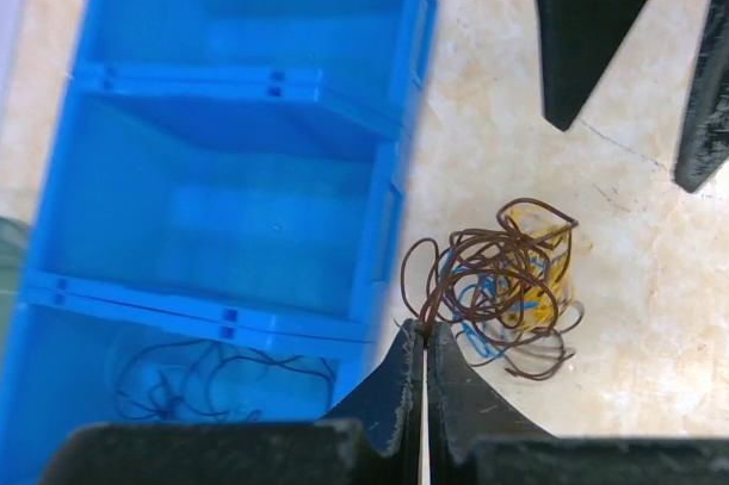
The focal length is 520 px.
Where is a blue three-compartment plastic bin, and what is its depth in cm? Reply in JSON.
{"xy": [209, 268], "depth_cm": 44.3}
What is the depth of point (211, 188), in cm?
45.4
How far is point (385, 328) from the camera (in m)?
0.40
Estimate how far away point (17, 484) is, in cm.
35.5
